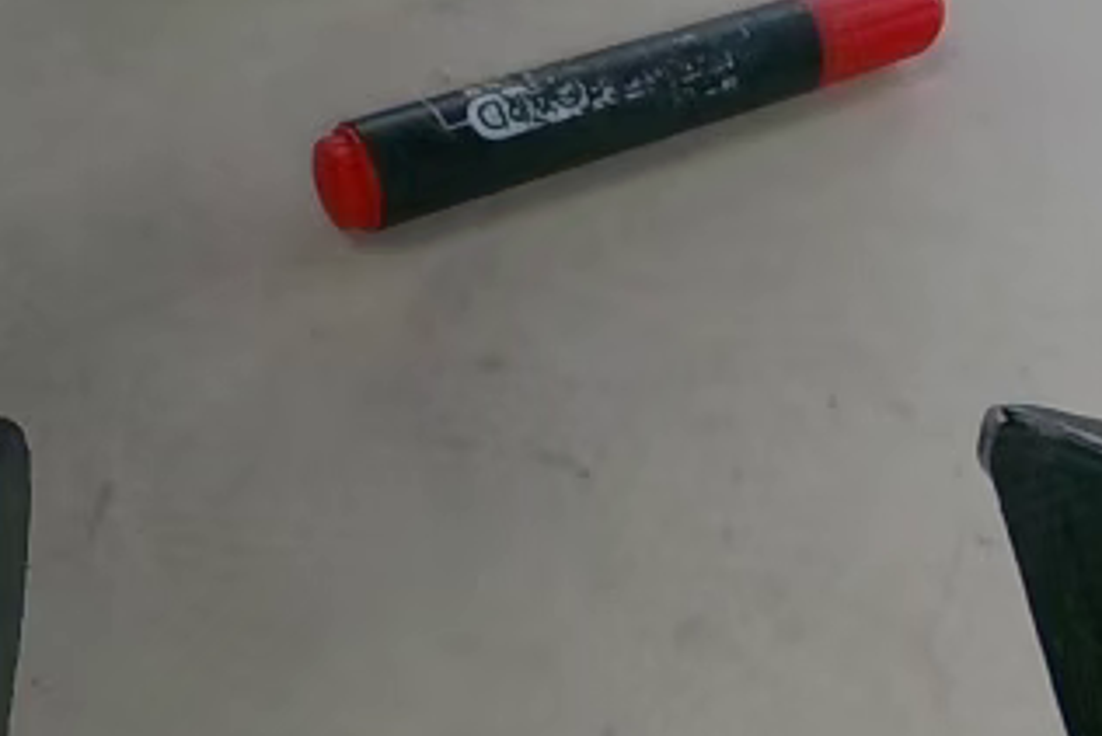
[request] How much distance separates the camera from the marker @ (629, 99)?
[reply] 206 mm
